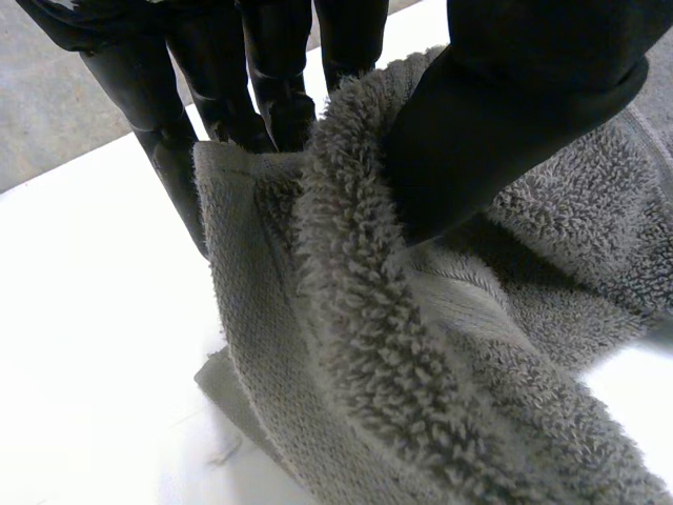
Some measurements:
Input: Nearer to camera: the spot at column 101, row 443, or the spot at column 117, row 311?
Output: spot at column 101, row 443
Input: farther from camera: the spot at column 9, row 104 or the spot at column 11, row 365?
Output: spot at column 9, row 104
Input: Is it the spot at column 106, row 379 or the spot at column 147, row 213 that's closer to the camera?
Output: spot at column 106, row 379
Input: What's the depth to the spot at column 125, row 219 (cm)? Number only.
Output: 39.5
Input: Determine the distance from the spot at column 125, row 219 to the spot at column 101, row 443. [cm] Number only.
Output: 24.5
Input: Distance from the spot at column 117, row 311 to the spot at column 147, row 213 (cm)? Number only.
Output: 13.4
